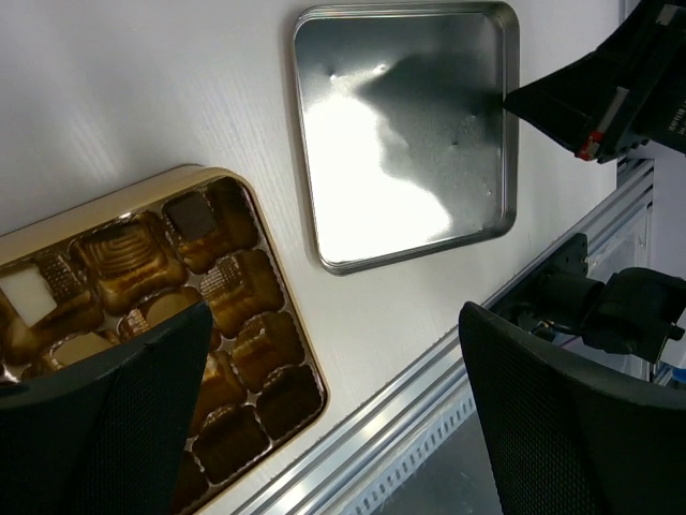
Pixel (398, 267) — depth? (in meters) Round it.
0.38 m
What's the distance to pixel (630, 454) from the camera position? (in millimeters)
61 mm
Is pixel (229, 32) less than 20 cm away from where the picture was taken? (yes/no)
no
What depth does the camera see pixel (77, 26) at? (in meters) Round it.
0.21 m
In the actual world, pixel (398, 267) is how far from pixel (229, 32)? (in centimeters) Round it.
22 cm
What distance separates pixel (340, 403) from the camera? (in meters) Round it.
0.37 m
